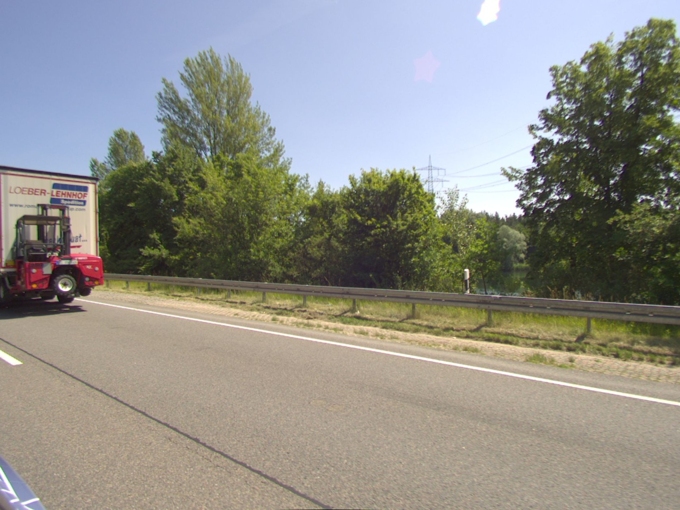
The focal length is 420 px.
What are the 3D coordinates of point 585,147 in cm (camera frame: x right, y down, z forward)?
(823, -350, 1434)

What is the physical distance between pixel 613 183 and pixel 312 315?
11.2 metres

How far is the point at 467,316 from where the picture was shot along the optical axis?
39.0 ft

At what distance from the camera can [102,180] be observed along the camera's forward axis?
11870 millimetres

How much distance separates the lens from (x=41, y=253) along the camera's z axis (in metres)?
10.0

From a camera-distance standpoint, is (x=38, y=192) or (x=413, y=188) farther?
(x=413, y=188)

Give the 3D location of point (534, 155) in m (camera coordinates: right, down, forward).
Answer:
(7.13, -3.53, 15.66)

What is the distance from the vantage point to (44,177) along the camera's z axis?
10.8 meters

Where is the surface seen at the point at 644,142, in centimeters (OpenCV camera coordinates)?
(944, -341, 1334)

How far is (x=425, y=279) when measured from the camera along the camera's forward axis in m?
15.8

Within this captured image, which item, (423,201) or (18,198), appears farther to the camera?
(423,201)

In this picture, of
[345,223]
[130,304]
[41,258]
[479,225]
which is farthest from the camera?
[345,223]

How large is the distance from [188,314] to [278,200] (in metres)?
10.8

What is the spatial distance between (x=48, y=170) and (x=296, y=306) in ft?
25.4

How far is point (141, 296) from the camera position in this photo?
17.9 m

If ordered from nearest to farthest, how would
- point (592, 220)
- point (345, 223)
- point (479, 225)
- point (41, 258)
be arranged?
1. point (41, 258)
2. point (592, 220)
3. point (479, 225)
4. point (345, 223)

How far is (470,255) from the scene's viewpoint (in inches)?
568

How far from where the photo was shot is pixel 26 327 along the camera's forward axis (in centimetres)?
945

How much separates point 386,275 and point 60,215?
35.6ft

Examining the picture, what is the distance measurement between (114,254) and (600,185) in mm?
16162

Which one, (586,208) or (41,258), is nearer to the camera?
(41,258)

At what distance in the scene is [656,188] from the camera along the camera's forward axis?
1255cm

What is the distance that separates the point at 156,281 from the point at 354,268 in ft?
29.0
